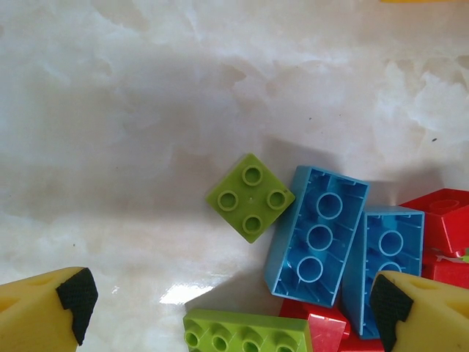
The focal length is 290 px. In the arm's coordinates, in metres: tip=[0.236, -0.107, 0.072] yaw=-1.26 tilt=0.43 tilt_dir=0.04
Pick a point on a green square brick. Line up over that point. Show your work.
Green square brick: pixel (250, 198)
Going straight down, the gripper lands at: (217, 237)
Error right in the image ~ 0.014 m
Error up in the image ~ 0.023 m
Image right, in the arm's axes = (cos(yaw), sin(yaw)) = (cos(-1.26), sin(-1.26)) = (0.306, -0.952)
Image up, in the arm's axes = (-sin(yaw), cos(yaw)) = (0.952, 0.306)
Move = error right * image right + error up * image up = 0.014 * (0.306, -0.952) + 0.023 * (0.952, 0.306) = (0.026, -0.006) m
New position = tip + move = (0.236, -0.107) + (0.026, -0.006) = (0.262, -0.113) m
Length of the move = sqrt(0.026**2 + (-0.006)**2) = 0.027 m
Lined up to begin with (within 0.02 m)? 0.027 >= 0.02, so no
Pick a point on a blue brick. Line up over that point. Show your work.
Blue brick: pixel (311, 242)
Going straight down, the gripper lands at: (217, 237)
Error right in the image ~ 0.044 m
Error up in the image ~ 0.002 m
Image right, in the arm's axes = (cos(yaw), sin(yaw)) = (cos(-1.26), sin(-1.26)) = (0.306, -0.952)
Image up, in the arm's axes = (-sin(yaw), cos(yaw)) = (0.952, 0.306)
Move = error right * image right + error up * image up = 0.044 * (0.306, -0.952) + 0.002 * (0.952, 0.306) = (0.015, -0.041) m
New position = tip + move = (0.236, -0.107) + (0.015, -0.041) = (0.251, -0.148) m
Length of the move = sqrt(0.015**2 + (-0.041)**2) = 0.044 m
Lined up to begin with (within 0.02 m)? 0.044 >= 0.02, so no
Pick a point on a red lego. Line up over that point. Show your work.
Red lego: pixel (445, 207)
Going straight down, the gripper lands at: (217, 237)
Error right in the image ~ 0.114 m
Error up in the image ~ 0.018 m
Image right, in the arm's axes = (cos(yaw), sin(yaw)) = (cos(-1.26), sin(-1.26)) = (0.306, -0.952)
Image up, in the arm's axes = (-sin(yaw), cos(yaw)) = (0.952, 0.306)
Move = error right * image right + error up * image up = 0.114 * (0.306, -0.952) + 0.018 * (0.952, 0.306) = (0.052, -0.103) m
New position = tip + move = (0.236, -0.107) + (0.052, -0.103) = (0.288, -0.210) m
Length of the move = sqrt(0.052**2 + (-0.103)**2) = 0.115 m
Lined up to begin with (within 0.02 m)? 0.115 >= 0.02, so no
